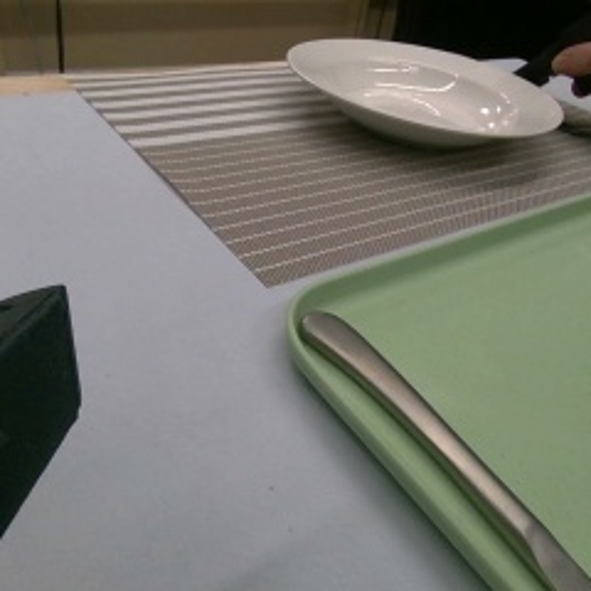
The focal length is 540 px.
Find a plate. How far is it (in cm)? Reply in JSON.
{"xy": [442, 102], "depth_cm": 46.5}
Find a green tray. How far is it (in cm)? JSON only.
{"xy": [488, 311], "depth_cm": 24.3}
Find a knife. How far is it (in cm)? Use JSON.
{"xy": [336, 338], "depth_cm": 20.5}
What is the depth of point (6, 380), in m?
0.070
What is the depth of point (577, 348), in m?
0.231
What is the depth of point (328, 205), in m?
0.308
